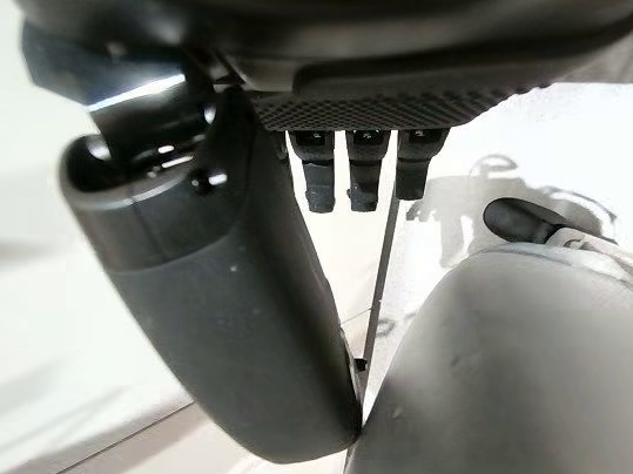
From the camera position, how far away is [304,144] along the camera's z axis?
0.506ft

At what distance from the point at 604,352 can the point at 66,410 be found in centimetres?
30.3

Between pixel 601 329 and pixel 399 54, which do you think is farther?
pixel 601 329

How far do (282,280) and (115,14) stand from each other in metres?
0.043

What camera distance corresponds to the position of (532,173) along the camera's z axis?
0.619 m

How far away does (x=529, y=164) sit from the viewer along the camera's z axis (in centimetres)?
62.2

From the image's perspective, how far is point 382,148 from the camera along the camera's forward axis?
166 millimetres

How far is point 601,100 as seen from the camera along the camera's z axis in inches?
21.99

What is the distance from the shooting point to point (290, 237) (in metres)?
0.062

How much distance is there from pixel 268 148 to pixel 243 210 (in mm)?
14

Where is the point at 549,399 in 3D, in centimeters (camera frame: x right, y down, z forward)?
(5.6, 3.9, 8.1)

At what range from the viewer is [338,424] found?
8.1cm

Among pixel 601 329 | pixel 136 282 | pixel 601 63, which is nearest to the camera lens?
pixel 136 282

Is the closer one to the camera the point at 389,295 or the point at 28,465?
the point at 28,465

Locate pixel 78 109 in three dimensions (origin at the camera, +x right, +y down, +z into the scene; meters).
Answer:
(-0.144, -0.077, 0.226)

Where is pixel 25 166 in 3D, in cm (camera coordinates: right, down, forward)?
(-16.4, -3.9, 20.7)

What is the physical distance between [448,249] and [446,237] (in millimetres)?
25

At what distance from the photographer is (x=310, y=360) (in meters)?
0.069

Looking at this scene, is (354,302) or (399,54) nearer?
(399,54)

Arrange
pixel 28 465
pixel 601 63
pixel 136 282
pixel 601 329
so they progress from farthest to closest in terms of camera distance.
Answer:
pixel 601 63
pixel 28 465
pixel 601 329
pixel 136 282

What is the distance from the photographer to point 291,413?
0.074 metres

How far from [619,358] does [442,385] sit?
5.5cm

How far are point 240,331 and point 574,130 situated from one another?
70.7 centimetres
